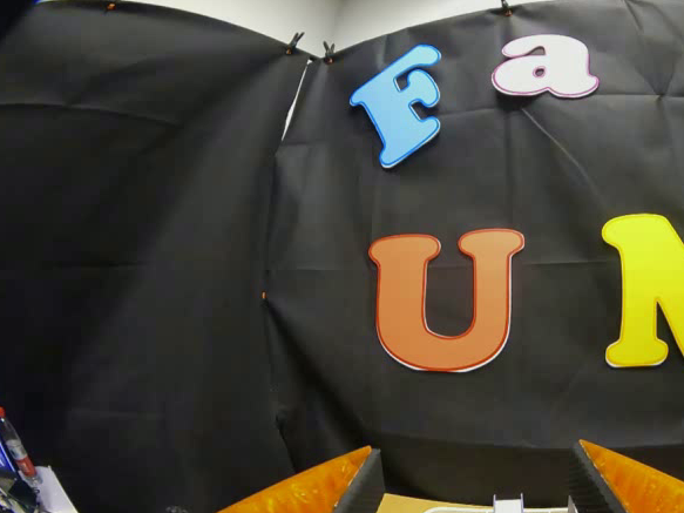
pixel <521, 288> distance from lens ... 58.9 centimetres
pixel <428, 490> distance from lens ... 61.7 centimetres
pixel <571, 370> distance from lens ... 50.5 centimetres
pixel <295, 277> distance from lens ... 84.4 centimetres
